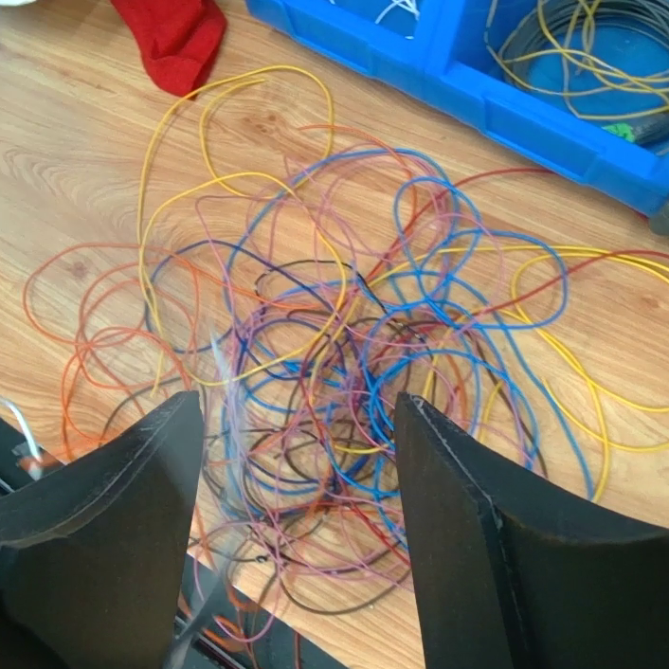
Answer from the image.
Can you see if the blue bin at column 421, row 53 is left of the fingertips?
No.

From the fingertips, how far forward (along the gripper axis) is the blue bin? I need it in centimeters.
~27.2cm.

